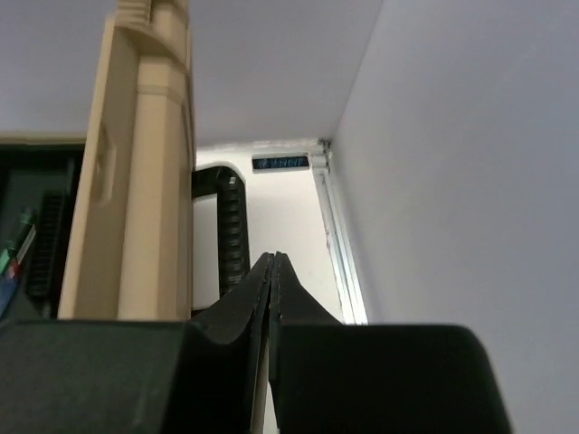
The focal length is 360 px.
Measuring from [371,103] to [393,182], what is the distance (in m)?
0.135

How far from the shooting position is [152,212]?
0.177 meters

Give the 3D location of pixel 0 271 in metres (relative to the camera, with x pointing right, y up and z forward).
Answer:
(-0.339, -0.058, 0.411)

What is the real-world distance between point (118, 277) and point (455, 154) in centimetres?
33.3

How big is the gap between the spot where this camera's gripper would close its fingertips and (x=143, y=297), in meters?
0.063

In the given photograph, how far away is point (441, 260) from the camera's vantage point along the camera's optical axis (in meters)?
0.398

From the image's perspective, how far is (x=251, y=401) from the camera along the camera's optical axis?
0.065 metres

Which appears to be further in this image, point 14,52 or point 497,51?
point 14,52

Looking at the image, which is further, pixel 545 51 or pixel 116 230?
pixel 545 51

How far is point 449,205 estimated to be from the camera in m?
0.378

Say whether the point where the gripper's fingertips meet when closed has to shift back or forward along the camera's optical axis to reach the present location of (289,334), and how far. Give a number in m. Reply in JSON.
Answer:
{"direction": "back", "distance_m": 0.116}

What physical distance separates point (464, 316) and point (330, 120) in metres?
0.443

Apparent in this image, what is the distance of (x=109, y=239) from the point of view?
0.160 metres

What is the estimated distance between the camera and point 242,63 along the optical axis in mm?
537

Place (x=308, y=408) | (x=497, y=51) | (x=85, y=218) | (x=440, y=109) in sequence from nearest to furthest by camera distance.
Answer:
(x=308, y=408) → (x=85, y=218) → (x=497, y=51) → (x=440, y=109)

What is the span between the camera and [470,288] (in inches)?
13.98

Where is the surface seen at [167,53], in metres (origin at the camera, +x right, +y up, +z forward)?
(-0.079, 0.109, 0.226)

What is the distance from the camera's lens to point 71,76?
20.16 inches

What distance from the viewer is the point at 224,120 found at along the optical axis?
640mm

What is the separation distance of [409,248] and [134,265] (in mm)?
380

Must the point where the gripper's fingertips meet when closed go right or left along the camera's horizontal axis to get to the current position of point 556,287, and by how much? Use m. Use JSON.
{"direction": "right", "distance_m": 0.206}

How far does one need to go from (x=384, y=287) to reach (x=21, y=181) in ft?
1.763

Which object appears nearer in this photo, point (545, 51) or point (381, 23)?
point (545, 51)

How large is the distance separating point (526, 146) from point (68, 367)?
33.0 cm

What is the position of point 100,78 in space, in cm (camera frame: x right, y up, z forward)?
(-9.8, 7.5, 18.2)

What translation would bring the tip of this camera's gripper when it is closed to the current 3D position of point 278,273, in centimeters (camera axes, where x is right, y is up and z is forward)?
(0.2, 0.0, -3.1)

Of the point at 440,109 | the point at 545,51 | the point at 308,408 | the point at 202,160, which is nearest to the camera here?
the point at 308,408
